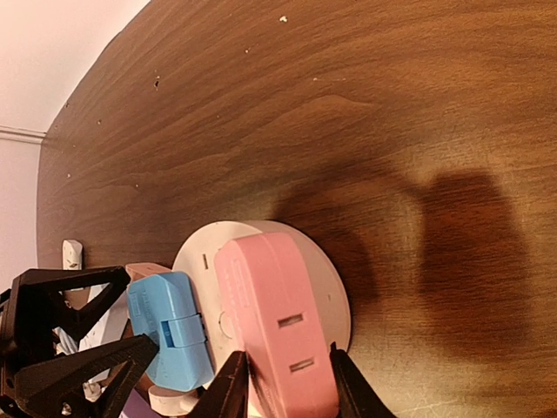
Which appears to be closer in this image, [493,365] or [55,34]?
[493,365]

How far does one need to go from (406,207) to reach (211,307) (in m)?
0.10

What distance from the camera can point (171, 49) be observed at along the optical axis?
9.03 inches

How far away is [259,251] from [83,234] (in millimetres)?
352

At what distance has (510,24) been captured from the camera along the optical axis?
0.289ft

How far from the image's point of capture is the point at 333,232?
0.447ft

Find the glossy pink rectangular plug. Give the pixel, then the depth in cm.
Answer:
(271,323), 7.4 cm

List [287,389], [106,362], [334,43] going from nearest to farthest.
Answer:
1. [287,389]
2. [106,362]
3. [334,43]

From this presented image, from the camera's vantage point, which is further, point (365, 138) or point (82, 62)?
point (82, 62)

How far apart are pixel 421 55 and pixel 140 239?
242 millimetres

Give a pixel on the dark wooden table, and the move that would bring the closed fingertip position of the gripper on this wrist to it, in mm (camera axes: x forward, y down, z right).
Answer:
[305, 104], offset (56, -108, 10)

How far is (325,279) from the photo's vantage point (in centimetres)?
12.2

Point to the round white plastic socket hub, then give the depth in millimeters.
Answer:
[330, 292], 121 millimeters

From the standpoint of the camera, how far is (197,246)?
0.479 feet

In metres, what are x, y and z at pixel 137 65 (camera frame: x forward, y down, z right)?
(0.266, -0.152, -0.155)

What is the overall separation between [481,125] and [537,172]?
0.100 feet

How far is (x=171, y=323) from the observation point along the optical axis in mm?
132

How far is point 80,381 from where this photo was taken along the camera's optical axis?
10.1cm

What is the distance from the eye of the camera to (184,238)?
0.649 ft

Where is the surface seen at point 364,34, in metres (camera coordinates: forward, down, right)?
(0.130, -0.089, 0.042)
